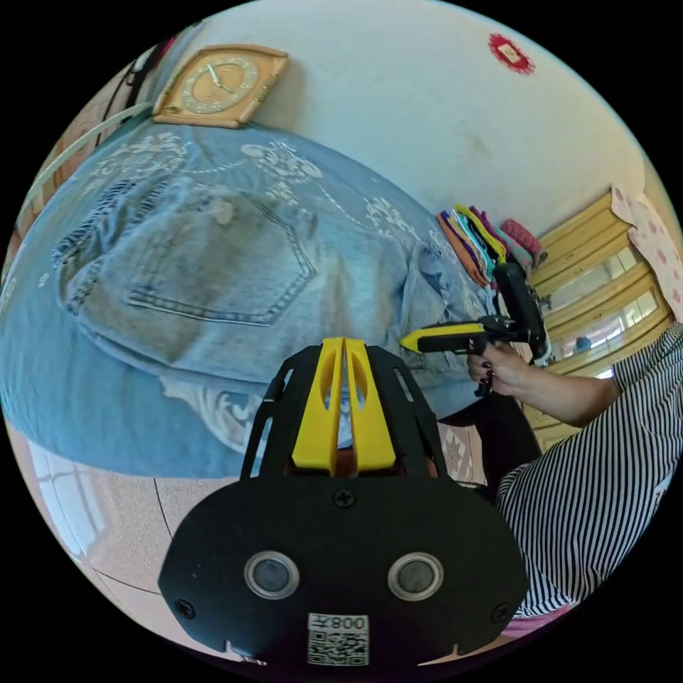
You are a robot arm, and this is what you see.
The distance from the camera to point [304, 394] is 8 cm.
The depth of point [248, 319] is 20 cm.
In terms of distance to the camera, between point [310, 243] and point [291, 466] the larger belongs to point [310, 243].
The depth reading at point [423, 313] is 40 cm.
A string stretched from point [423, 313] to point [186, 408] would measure 42 cm.
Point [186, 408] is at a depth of 15 cm.
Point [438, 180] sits 70 cm from the camera.
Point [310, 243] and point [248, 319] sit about 16 cm from each other.
